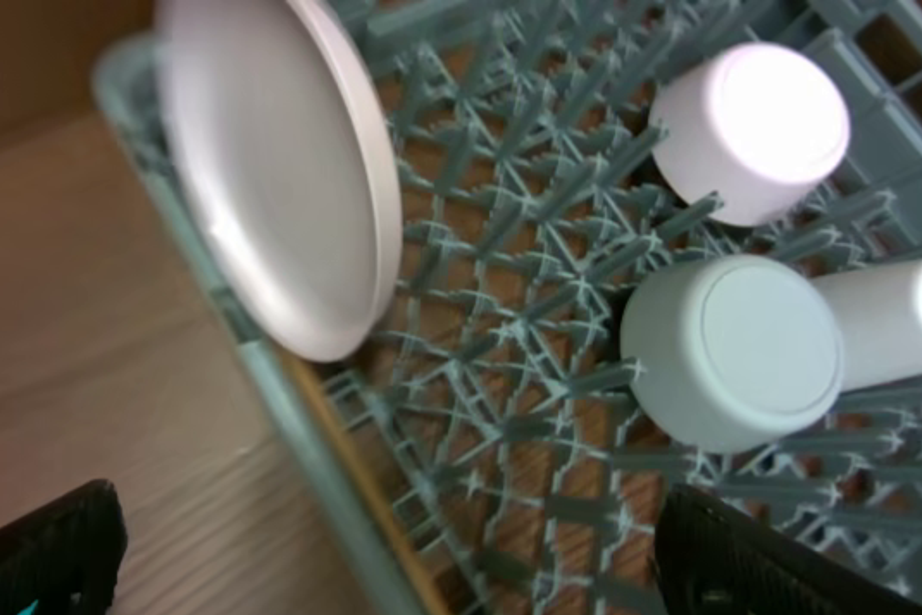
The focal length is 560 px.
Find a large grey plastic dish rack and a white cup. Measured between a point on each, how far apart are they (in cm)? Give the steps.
Large grey plastic dish rack: pixel (524, 465), depth ~ 34.6 cm
White cup: pixel (750, 112), depth ~ 33.6 cm
Difference across the image ~ 25.5 cm
Depth difference = 34.6 - 33.6 = 1.0 cm
Straight-line distance = sqrt(difference across the image**2 + depth difference**2) = sqrt(25.5**2 + 1.0**2) = 25.5 cm
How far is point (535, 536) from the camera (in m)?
0.34
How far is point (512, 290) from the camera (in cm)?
37.7
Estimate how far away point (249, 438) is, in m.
0.34
